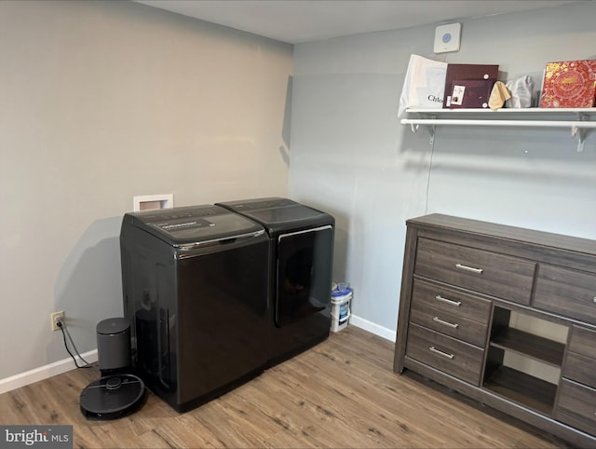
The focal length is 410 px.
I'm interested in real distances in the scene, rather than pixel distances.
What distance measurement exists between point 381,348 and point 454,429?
867 mm

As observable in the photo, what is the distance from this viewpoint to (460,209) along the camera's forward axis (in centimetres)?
269

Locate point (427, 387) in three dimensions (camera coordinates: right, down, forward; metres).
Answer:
(0.81, 1.02, 2.58)

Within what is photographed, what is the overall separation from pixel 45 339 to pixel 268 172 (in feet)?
6.58

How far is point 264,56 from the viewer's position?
329 cm

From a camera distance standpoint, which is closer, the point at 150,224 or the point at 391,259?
the point at 150,224

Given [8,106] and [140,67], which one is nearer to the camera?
[8,106]

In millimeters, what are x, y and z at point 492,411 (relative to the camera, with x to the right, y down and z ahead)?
(1118, 1075, 2367)

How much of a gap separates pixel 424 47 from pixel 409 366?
210cm

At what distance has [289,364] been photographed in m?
2.77

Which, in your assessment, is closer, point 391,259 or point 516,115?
point 516,115

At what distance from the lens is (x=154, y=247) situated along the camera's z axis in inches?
86.1

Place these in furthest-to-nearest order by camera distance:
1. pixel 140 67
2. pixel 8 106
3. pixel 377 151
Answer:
1. pixel 377 151
2. pixel 140 67
3. pixel 8 106

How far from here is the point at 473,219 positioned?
2625 millimetres

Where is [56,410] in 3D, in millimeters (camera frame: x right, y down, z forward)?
(-1285, 988, 2186)

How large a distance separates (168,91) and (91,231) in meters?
1.04

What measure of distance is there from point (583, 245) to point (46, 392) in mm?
2997

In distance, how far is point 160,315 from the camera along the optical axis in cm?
223

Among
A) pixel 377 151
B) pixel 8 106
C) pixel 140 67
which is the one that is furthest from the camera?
pixel 377 151

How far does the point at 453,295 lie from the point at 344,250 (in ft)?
3.81

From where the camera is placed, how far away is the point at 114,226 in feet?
8.62

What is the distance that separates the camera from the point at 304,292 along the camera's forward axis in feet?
9.28

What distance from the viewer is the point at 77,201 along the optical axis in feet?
8.01
